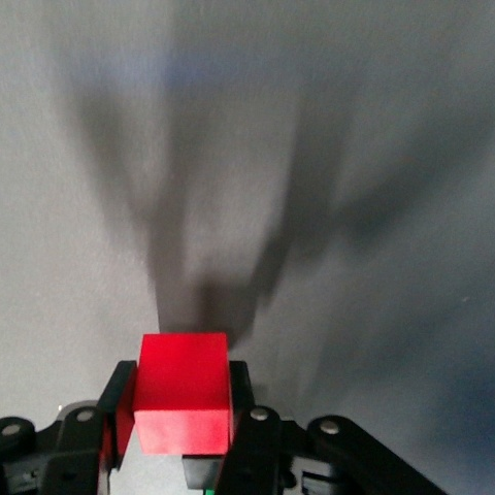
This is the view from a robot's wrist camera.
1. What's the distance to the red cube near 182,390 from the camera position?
roughly 0.139 m
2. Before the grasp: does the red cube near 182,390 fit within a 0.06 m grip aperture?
yes
